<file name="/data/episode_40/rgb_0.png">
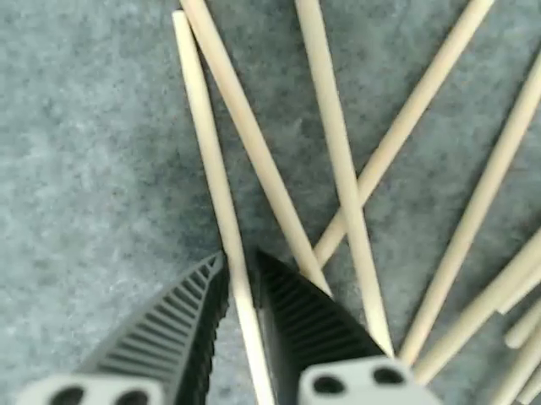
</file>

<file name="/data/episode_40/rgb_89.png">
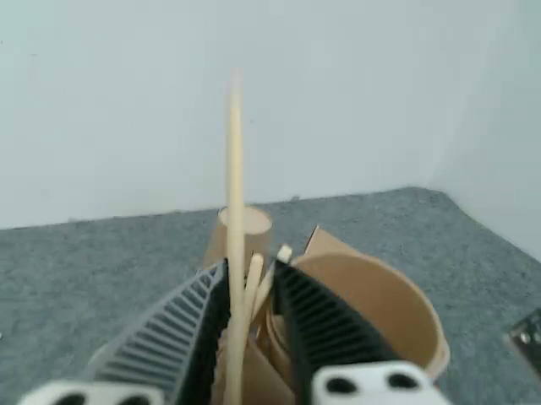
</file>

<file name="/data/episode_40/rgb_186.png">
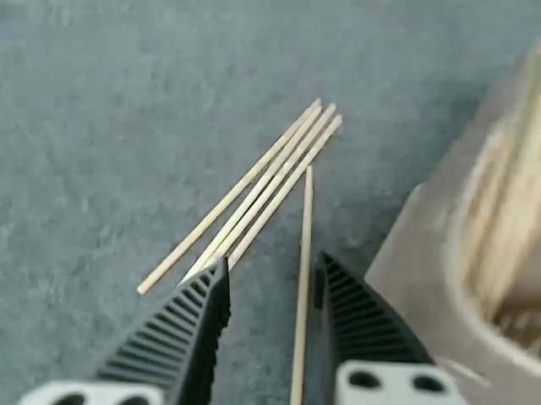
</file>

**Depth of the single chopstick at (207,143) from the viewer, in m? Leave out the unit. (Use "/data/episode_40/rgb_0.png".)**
0.120

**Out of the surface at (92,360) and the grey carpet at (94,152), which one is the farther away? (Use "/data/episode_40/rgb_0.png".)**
grey carpet at (94,152)

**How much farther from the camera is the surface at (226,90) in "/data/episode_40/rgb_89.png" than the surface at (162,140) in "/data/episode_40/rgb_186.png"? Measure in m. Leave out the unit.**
0.200

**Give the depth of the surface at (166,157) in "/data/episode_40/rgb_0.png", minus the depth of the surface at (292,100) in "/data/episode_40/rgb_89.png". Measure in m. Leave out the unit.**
-0.396

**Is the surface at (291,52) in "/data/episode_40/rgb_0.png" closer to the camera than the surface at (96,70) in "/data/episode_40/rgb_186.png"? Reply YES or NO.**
YES.

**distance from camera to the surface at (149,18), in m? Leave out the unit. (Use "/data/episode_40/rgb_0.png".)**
0.110

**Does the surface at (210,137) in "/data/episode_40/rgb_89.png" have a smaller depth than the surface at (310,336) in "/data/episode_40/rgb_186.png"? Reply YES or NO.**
NO.

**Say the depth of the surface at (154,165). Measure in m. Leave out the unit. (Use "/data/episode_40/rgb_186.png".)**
0.268

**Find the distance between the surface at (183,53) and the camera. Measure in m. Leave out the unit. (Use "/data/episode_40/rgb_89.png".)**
0.430

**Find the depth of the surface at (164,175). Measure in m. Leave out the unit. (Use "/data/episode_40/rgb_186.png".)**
0.264

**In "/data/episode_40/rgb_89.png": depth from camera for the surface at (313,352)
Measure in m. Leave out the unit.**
0.086

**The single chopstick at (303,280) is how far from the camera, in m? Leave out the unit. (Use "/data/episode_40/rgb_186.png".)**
0.226

